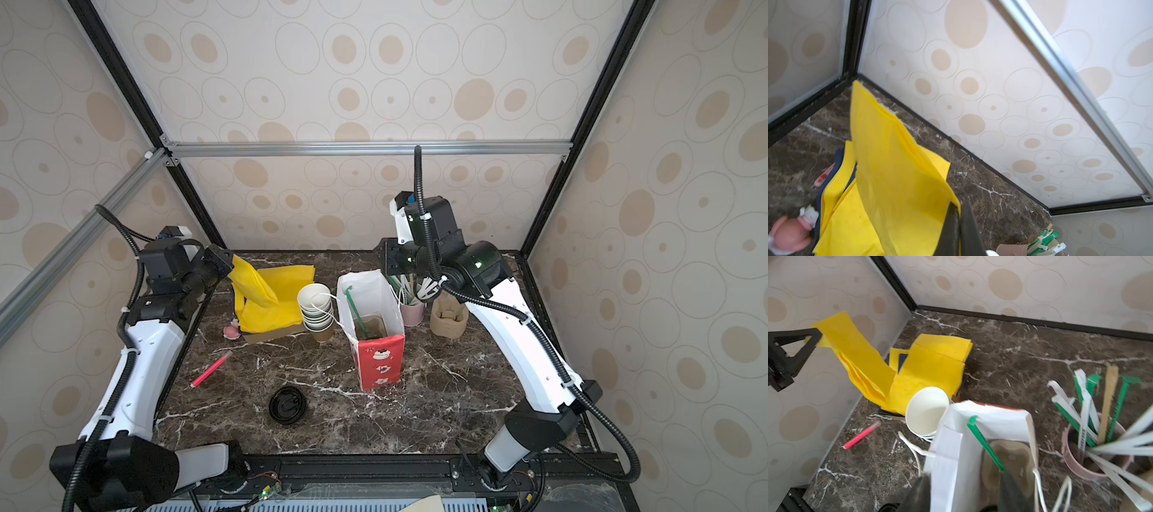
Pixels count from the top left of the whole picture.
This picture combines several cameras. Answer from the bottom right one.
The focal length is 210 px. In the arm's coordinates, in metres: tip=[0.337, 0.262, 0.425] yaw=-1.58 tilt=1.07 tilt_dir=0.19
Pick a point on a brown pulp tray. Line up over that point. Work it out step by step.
Brown pulp tray: pixel (1008, 460)
Spot straight below the gripper: (1033, 505)
Offset right in the image ≈ -0.036 m
Offset up in the image ≈ 0.081 m
Image right, in the arm's axes = (cos(yaw), sin(yaw)) = (cos(-1.58), sin(-1.58)) = (-0.009, -1.000)
Image up, in the arm's axes = (-sin(yaw), cos(yaw)) = (1.000, -0.009)
Move = offset right × image right + offset up × image up = -0.036 × (-0.009, -1.000) + 0.081 × (1.000, -0.009) = (0.081, 0.035) m
Target = tip + move = (0.337, 0.262) + (0.081, 0.035) = (0.418, 0.297) m
Distance to move = √(0.081² + 0.035²) = 0.088 m
Lined up to begin with (within 0.02 m)? 0.088 ≥ 0.02, so no
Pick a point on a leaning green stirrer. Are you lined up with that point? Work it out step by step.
Leaning green stirrer: pixel (983, 440)
Spot straight below the gripper: (1033, 505)
Offset right in the image ≈ -0.056 m
Offset up in the image ≈ 0.088 m
Image right, in the arm's axes = (cos(yaw), sin(yaw)) = (cos(-1.58), sin(-1.58)) = (-0.009, -1.000)
Image up, in the arm's axes = (-sin(yaw), cos(yaw)) = (1.000, -0.009)
Move = offset right × image right + offset up × image up = -0.056 × (-0.009, -1.000) + 0.088 × (1.000, -0.009) = (0.089, 0.055) m
Target = tip + move = (0.337, 0.262) + (0.089, 0.055) = (0.426, 0.317) m
Distance to move = √(0.089² + 0.055²) = 0.105 m
Lined up (within 0.02 m)? 0.105 ≥ 0.02, so no
